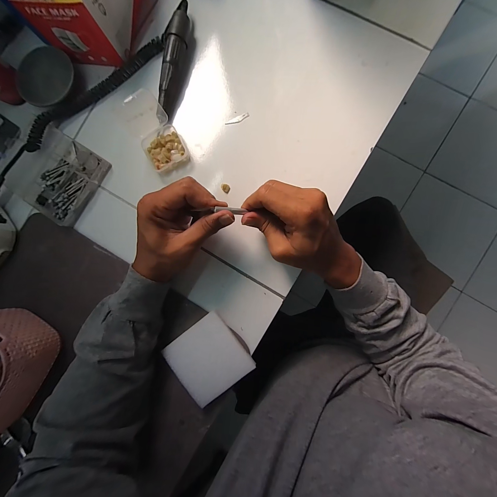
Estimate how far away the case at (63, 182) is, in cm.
34.3
